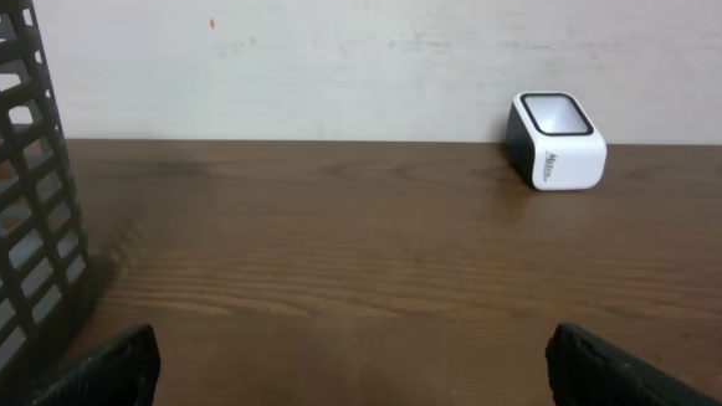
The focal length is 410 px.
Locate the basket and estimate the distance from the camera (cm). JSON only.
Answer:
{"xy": [5, 230], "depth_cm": 22.1}

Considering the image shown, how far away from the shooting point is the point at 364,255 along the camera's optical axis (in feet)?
1.280

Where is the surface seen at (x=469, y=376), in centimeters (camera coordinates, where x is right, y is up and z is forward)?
(7.4, -12.0, 27.8)

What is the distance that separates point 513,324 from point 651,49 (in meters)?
0.477

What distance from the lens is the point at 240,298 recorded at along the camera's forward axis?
33.9 cm

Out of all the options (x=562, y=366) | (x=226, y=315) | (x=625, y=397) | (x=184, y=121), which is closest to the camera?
(x=625, y=397)

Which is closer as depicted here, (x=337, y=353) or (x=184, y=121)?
(x=337, y=353)

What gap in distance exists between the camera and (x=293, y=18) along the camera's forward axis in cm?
54.5

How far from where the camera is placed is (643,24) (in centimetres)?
54.2

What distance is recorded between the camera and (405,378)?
27.7cm

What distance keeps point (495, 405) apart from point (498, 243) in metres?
0.180

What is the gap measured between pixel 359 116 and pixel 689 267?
0.431 m

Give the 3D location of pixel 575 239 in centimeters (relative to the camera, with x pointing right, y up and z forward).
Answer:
(21.9, -3.7, 41.5)

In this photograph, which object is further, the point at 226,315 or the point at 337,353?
the point at 226,315

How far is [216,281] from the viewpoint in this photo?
0.357 metres

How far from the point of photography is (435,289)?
351 mm

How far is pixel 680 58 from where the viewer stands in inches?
22.17

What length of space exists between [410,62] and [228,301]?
410 millimetres
